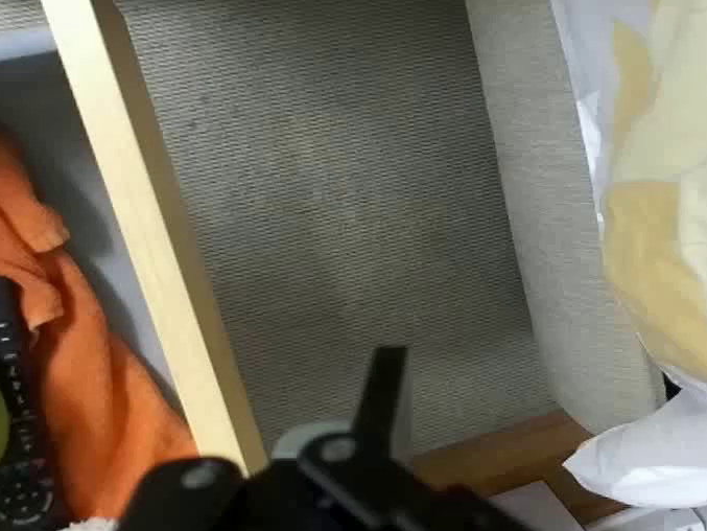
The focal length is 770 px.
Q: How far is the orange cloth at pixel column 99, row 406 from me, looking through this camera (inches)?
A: ~23.4in
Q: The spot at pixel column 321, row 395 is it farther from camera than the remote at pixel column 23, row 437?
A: yes
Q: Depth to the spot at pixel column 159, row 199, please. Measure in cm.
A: ~41.7cm
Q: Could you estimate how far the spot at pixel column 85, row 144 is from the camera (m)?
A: ~0.593m
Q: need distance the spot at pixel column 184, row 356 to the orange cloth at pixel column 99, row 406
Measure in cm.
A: ~18.4cm
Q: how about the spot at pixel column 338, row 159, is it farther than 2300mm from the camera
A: no
